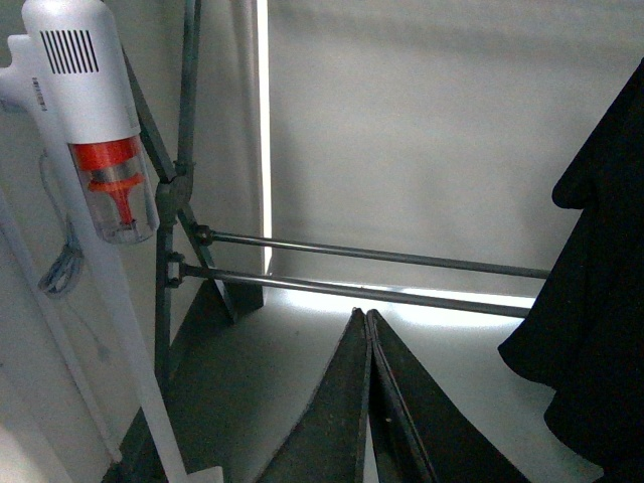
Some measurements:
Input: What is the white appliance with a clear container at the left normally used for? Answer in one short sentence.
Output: It is normally used for vacuuming up dust and dirt.
Input: Please tell me whether the surface at 173,261 or the surface at 407,434 is farther from the camera.
Output: the surface at 173,261
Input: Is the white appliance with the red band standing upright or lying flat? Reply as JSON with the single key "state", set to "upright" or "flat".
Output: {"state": "upright"}
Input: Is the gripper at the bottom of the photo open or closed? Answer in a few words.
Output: It is closed.
